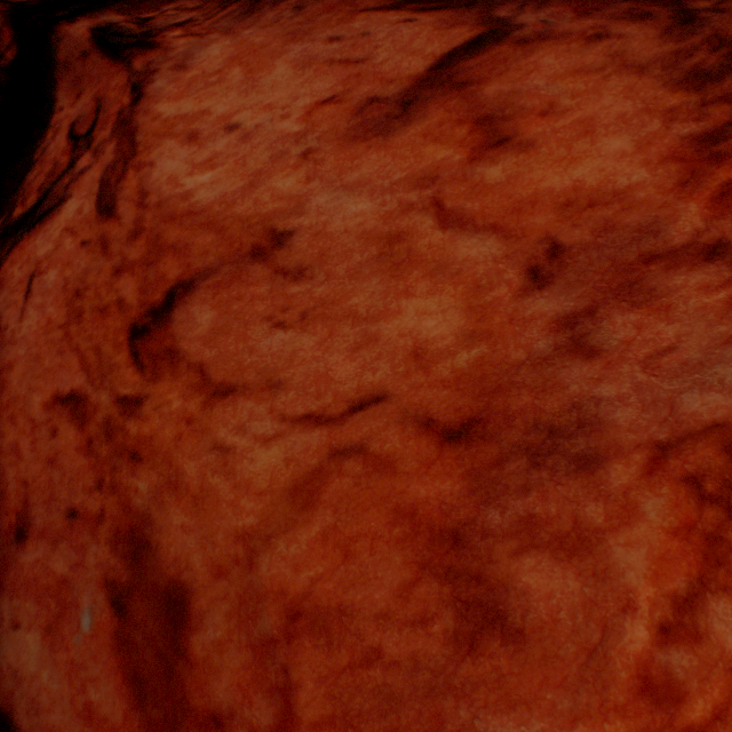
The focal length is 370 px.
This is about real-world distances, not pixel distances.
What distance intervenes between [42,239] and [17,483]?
2423 mm

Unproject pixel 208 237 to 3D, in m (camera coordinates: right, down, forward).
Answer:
(-1.17, -0.96, 2.72)

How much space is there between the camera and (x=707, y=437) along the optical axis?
5.25ft

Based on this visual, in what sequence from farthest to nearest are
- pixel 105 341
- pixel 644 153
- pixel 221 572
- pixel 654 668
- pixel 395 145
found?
pixel 105 341 → pixel 395 145 → pixel 644 153 → pixel 221 572 → pixel 654 668

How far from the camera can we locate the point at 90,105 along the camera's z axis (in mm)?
4051

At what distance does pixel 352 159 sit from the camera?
8.66 feet

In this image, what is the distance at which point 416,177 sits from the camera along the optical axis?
2447mm

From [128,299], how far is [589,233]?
3222 millimetres

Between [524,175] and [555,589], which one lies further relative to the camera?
[524,175]

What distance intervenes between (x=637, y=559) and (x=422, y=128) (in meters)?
2.79

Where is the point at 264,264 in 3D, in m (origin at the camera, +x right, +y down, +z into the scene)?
(-0.69, -0.69, 2.51)

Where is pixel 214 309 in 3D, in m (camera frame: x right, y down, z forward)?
(-1.03, -0.38, 2.48)

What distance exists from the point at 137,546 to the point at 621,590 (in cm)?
254

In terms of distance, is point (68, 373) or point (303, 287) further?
point (68, 373)

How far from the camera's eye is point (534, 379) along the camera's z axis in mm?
1850

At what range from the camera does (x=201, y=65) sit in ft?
11.5

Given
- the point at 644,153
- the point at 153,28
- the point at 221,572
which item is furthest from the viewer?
the point at 153,28

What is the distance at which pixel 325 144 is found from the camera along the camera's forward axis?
9.04 ft

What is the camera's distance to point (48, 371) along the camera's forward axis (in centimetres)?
307

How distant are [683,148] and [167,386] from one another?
3.44m

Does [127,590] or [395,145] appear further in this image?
[395,145]

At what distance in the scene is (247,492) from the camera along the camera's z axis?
2.00 metres

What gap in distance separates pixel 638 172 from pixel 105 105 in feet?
16.2
